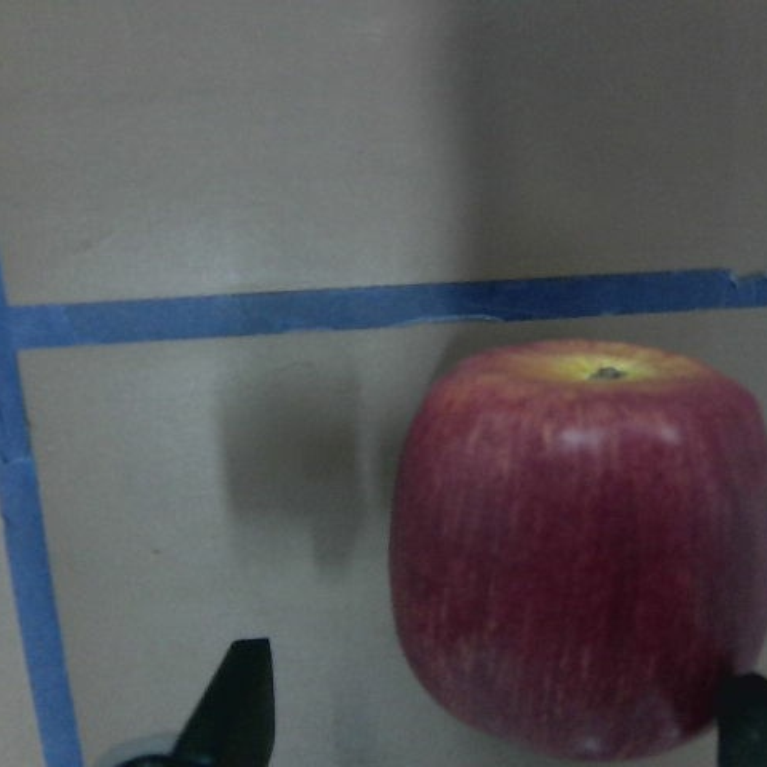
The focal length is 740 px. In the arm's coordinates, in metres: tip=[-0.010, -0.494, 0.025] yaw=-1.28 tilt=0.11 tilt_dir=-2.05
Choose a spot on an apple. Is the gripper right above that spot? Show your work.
Apple: pixel (585, 526)
Spot straight below the gripper: (493, 652)
Offset right in the picture ≈ 0.012 m
Offset up in the picture ≈ 0.040 m
Picture right, in the arm's axes = (cos(yaw), sin(yaw)) = (cos(-1.28), sin(-1.28)) = (0.287, -0.958)
Picture up, in the arm's axes = (-sin(yaw), cos(yaw)) = (0.958, 0.287)
Move = offset right × picture right + offset up × picture up = 0.012 × (0.287, -0.958) + 0.040 × (0.958, 0.287) = (0.042, 0.000) m
Target = tip + move = (-0.010, -0.494) + (0.042, 0.000) = (0.032, -0.494) m
Length of the move = √(0.042² + 0.000²) = 0.042 m
Lined up (within 0.02 m)? 0.042 ≥ 0.02, so no
